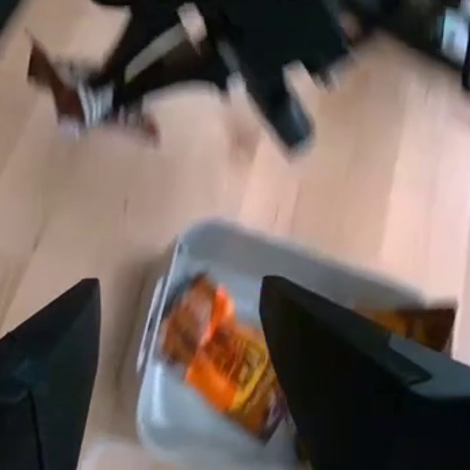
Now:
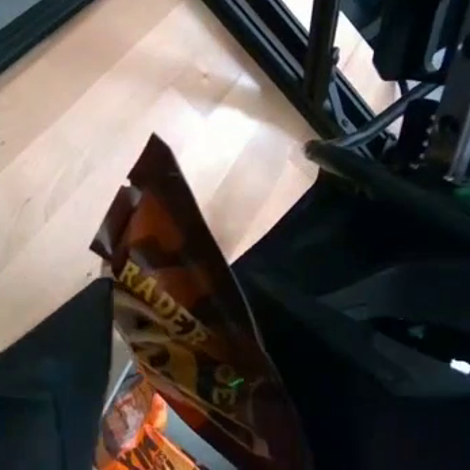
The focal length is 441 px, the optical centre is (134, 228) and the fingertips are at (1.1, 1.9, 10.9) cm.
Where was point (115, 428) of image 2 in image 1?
[189, 325]
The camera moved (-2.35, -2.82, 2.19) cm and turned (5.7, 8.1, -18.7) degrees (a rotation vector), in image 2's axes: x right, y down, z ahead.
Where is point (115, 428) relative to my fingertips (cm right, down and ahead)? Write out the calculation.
In image 1: (189, 325)
Lens distortion: small
Without the rotation = (189, 325) rotated by (-5.7, -8.1, 18.7) degrees = (86, 374)
Shift in y = 374 - 428 = -54 px
Pixels from centre = 374 - 228 = 146 px
Depth = (focal length * move down - pixels from centre * move ahead) / shift = (441 * (-2.82) - 146 * 2.19) / (-54) = (-1243.62 - 319.74) / (-54) = -1563.36 / (-54) = 29.0 cm
Right of the camera = (x - centre x) * depth / focal length = (115 - 134) * 29.0 / 441 = -1.2 cm
Down from the camera = (y - centre y) * depth / focal length = (428 - 228) * 29.0 / 441 = 13.2 cm
From the fingertips = (right, down, depth) - fingertips = (-1.2, 13.2, 29.0) - (1.1, 1.9, 10.9) = (-2.3, 11.3, 18.1) cm
If I closed now, would that point be between the fingertips? no
